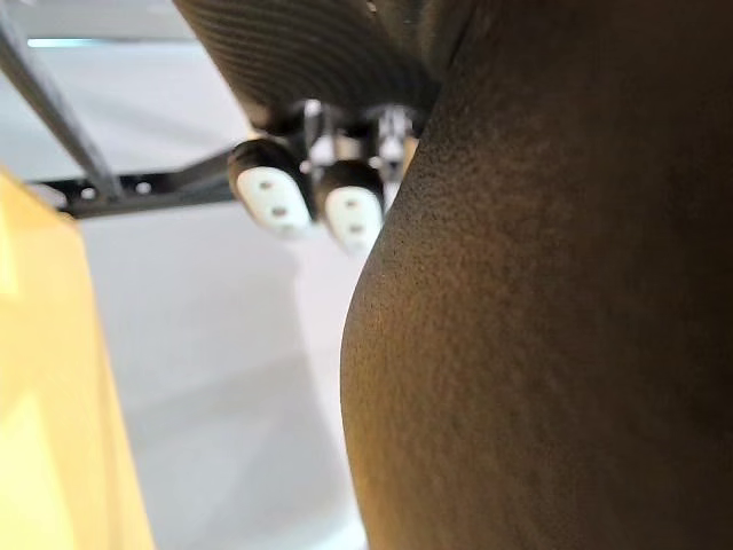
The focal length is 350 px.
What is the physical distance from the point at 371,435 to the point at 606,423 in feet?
0.115

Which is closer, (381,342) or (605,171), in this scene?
(605,171)

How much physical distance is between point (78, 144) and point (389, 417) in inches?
15.54

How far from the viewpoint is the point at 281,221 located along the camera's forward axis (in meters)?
0.108

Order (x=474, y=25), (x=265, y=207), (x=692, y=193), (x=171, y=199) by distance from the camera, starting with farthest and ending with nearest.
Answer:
(x=171, y=199), (x=265, y=207), (x=474, y=25), (x=692, y=193)

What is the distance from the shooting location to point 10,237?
0.797 ft

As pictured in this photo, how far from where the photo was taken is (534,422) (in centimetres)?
3.7

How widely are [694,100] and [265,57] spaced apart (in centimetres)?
6.9

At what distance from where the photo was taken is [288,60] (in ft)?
0.226

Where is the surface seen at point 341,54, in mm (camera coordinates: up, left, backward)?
(45, 7, -67)

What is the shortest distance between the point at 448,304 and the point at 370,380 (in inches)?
0.84

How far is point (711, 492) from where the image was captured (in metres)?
0.028

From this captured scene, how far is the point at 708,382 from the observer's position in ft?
0.094

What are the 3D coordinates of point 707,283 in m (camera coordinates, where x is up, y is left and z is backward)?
(0.000, -0.027, -0.029)

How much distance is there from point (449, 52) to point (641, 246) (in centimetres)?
5.0

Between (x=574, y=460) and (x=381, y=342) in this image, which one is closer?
(x=574, y=460)

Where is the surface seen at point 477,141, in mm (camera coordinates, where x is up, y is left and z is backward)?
(21, -14, -50)

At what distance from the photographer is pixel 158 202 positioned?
1.416ft

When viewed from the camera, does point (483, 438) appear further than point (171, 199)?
No

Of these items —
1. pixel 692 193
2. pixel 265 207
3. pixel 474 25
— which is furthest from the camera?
pixel 265 207

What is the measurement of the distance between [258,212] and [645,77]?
0.094 metres

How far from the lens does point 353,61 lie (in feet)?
0.224

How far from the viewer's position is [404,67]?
6.9 centimetres
